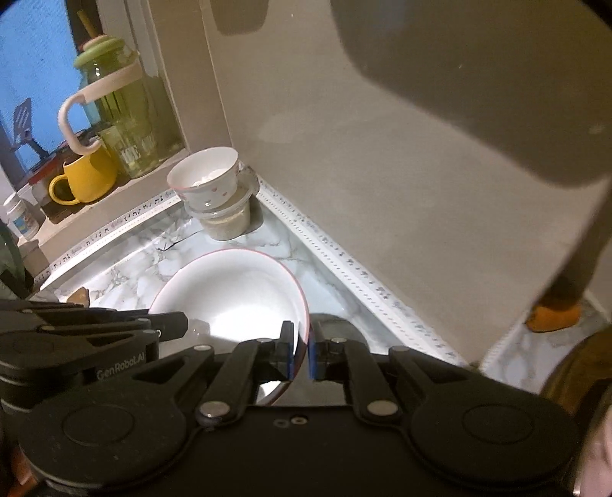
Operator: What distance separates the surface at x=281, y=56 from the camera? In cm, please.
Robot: 21 centimeters
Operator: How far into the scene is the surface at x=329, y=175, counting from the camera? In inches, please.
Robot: 10 inches
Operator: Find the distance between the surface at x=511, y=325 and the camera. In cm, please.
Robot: 15 centimeters
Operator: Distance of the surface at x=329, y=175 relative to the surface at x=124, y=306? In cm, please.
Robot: 35 centimeters
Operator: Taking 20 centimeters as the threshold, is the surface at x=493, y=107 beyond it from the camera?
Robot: no
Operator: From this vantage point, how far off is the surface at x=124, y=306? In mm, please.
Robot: 377 millimeters
